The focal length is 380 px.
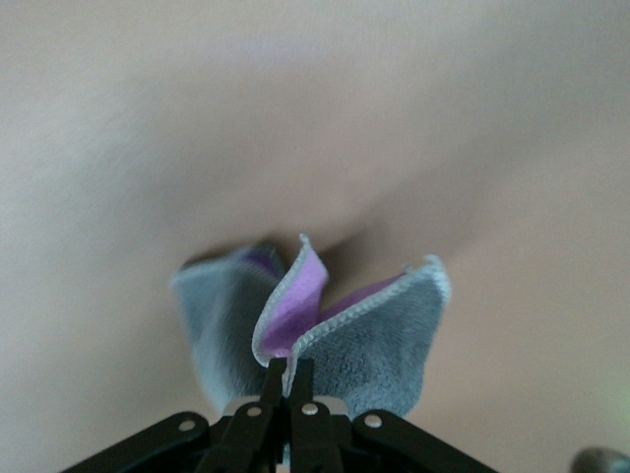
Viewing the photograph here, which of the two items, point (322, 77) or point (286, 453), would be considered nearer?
point (286, 453)

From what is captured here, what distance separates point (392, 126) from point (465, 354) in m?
0.21

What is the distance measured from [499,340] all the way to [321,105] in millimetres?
251

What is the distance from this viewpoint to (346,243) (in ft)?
0.91

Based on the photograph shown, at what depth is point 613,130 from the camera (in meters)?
0.24

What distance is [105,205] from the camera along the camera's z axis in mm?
256

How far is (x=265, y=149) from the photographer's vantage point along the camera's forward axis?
242 millimetres

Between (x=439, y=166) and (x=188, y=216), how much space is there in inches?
6.80

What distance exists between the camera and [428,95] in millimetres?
230

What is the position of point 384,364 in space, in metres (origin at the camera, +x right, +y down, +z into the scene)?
(0.031, 0.059, 0.177)

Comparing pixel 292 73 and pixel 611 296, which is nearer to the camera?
pixel 292 73

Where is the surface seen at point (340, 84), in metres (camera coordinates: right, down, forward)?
(0.013, -0.091, 0.225)

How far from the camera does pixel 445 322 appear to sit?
317 mm

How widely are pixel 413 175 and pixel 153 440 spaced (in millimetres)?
210

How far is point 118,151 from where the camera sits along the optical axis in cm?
23.9

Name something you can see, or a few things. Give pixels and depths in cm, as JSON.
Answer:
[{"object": "towel", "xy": [384, 345], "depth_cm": 17.8}]

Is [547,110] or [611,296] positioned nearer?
[547,110]

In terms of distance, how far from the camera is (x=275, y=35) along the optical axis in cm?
21.2
